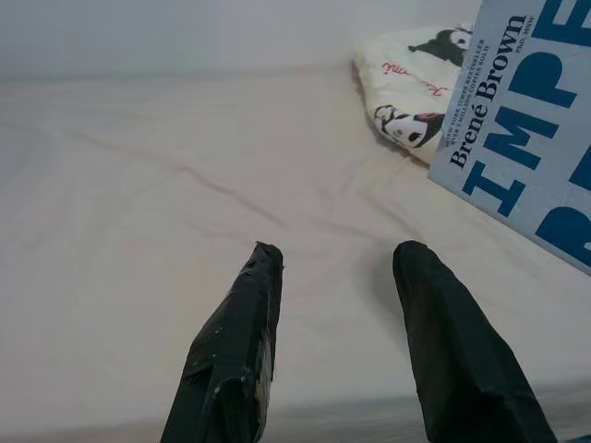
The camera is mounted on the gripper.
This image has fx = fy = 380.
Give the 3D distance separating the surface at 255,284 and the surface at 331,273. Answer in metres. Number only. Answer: 0.457
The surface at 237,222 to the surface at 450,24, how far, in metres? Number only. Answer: 0.769
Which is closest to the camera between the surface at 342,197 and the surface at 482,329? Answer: surface at 482,329
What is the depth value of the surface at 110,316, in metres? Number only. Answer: 0.484
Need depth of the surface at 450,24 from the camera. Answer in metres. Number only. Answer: 0.942
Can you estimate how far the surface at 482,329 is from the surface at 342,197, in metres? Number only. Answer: 0.577
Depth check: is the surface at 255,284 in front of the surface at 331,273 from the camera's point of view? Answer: yes
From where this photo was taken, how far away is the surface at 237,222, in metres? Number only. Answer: 0.602
